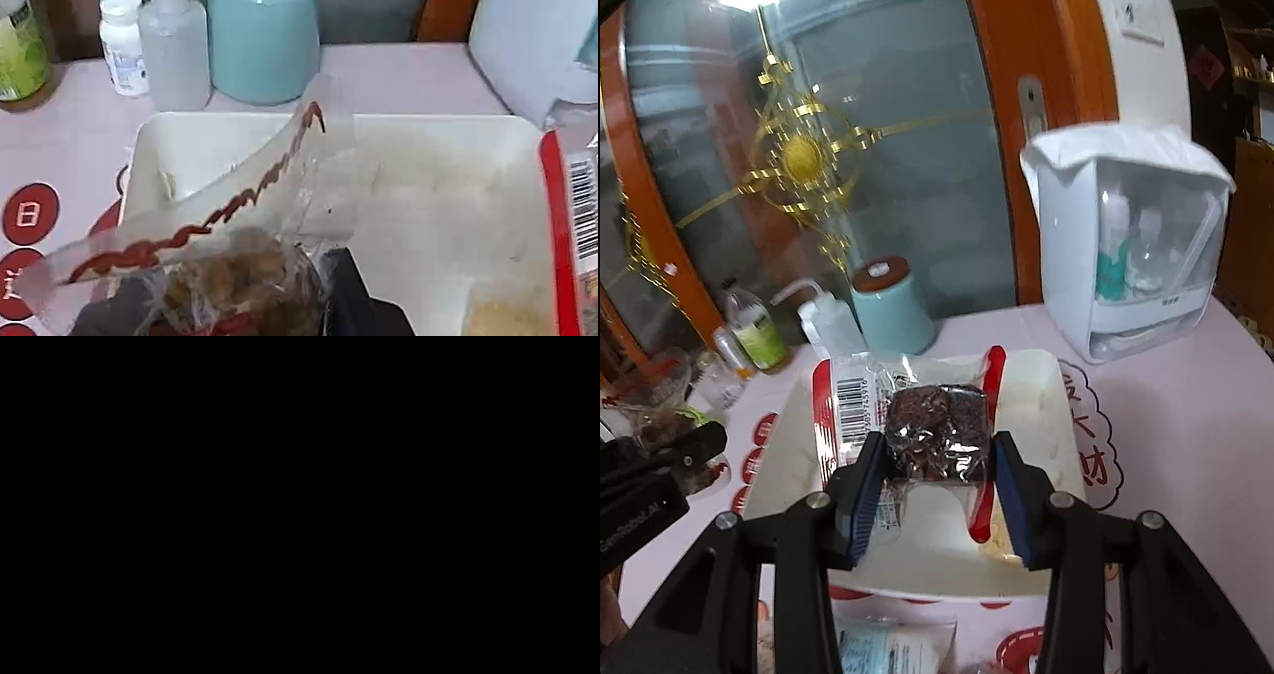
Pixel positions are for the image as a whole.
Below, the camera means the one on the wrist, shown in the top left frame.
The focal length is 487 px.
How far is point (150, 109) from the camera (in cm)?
47.7
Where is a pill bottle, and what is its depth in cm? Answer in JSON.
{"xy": [122, 38], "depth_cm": 42.9}
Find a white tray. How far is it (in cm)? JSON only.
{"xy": [436, 206], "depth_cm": 39.4}
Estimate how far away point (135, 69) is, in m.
0.45
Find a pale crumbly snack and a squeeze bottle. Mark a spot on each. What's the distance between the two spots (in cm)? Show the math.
Pale crumbly snack: at (505, 329), depth ≈ 28.6 cm
Squeeze bottle: at (171, 47), depth ≈ 41.6 cm
Gap across the image ≈ 32.8 cm
Depth gap = 41.6 - 28.6 = 13.0 cm
Total distance = √(gap across the image² + depth gap²) = √(32.8² + 13.0²) = 35.3 cm
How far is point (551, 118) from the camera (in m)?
0.42
